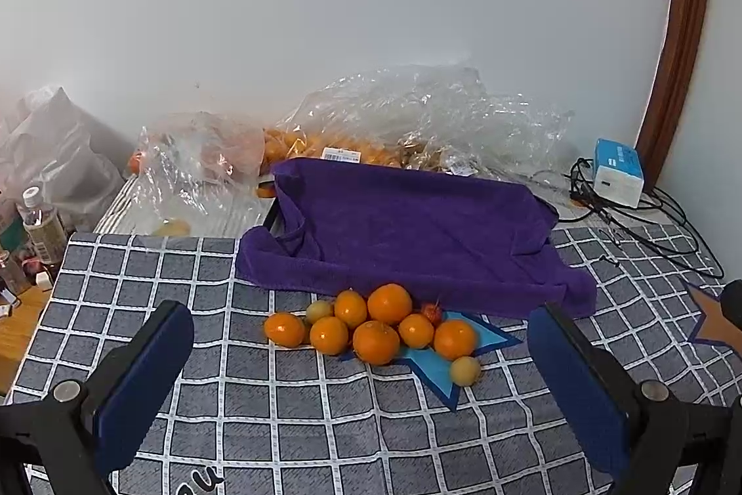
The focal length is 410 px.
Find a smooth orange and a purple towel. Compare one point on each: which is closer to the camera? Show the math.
Smooth orange: at (387, 303), depth: about 35.0 cm
Purple towel: at (467, 244), depth: about 46.8 cm
Comparison: 35.0 < 46.8
Closer to the camera: smooth orange
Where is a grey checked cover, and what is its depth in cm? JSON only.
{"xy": [351, 478], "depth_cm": 23.4}
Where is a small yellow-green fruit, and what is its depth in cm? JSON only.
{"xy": [464, 371], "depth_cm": 30.6}
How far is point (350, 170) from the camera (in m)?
0.544
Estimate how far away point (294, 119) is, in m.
0.584
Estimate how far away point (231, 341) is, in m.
0.328
